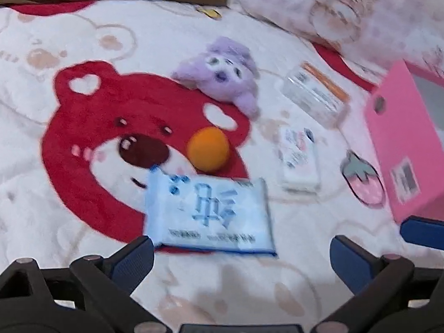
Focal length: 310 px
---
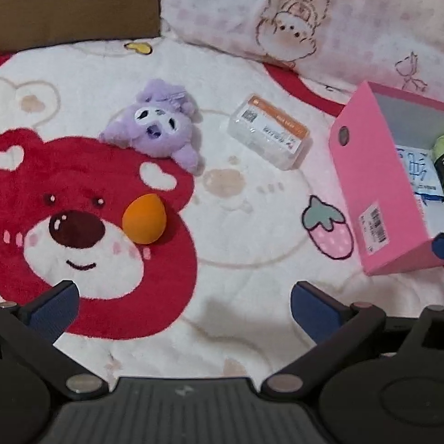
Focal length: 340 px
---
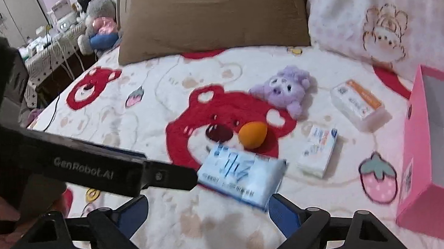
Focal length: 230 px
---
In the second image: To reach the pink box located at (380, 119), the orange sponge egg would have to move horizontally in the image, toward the right.
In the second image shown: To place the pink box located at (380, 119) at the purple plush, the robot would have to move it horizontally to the left in the image.
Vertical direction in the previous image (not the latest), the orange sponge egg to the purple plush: up.
